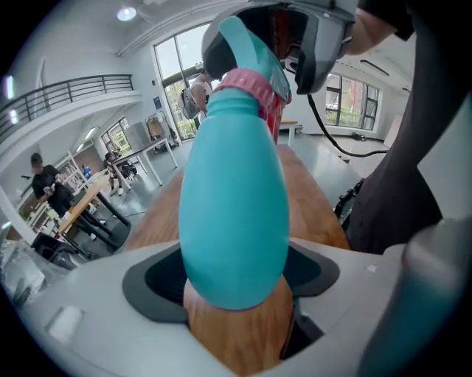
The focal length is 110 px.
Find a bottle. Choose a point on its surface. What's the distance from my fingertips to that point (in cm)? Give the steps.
Where the fingertips would meet: pixel (243, 236), depth ≈ 11.0 cm
Bottle: pixel (233, 211), depth ≈ 6.2 cm
Ahead = object depth − fingertip depth = 6.2 − 11.0 = -4.8 cm
Right of the fingertips ≈ -0.9 cm
Down from the fingertips ≈ -3.8 cm
Straight-line distance = √(ahead² + right² + down²) = √((-4.8)² + (-0.9)² + (-3.8)²) = 6.2 cm
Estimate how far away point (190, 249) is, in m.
0.070
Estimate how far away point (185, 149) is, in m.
3.427
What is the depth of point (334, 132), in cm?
303.5
